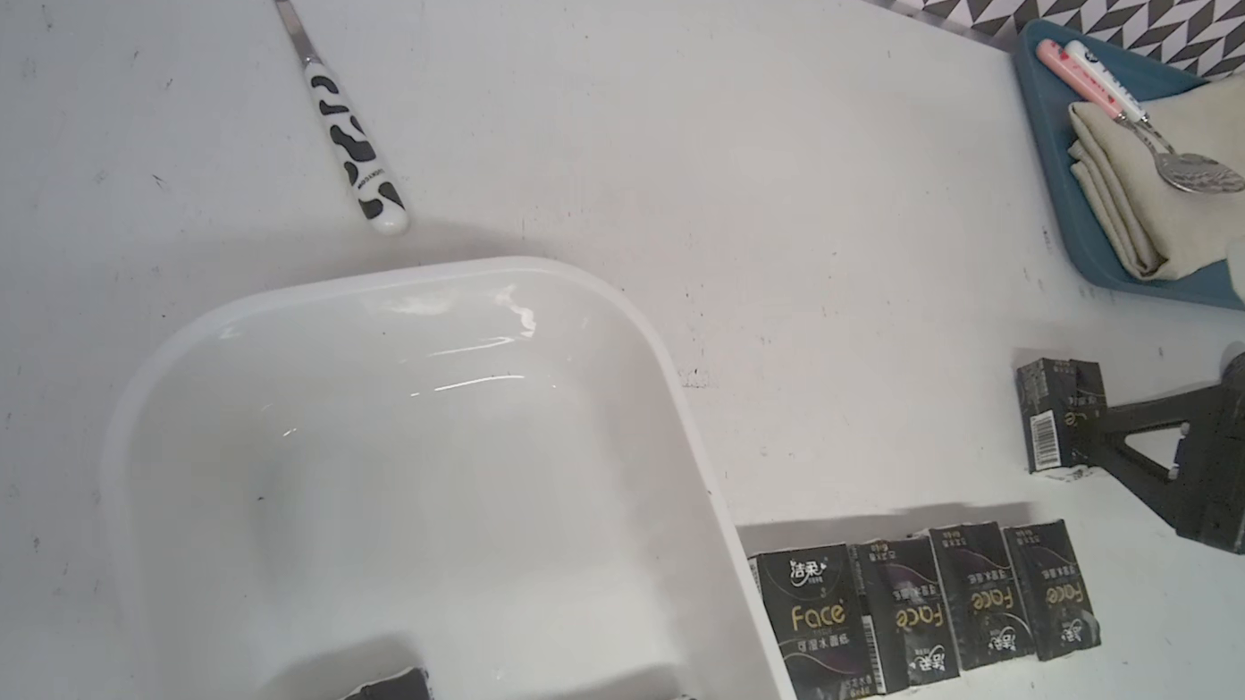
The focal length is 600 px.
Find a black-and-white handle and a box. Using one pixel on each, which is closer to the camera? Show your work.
Black-and-white handle: at (374, 187), depth ~ 26.4 cm
Box: at (1041, 552), depth ~ 32.0 cm
Depths: 26.4 < 32.0
Closer: black-and-white handle
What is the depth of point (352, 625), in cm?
22.2
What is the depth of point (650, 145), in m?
0.338
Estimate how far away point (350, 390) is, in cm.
23.6
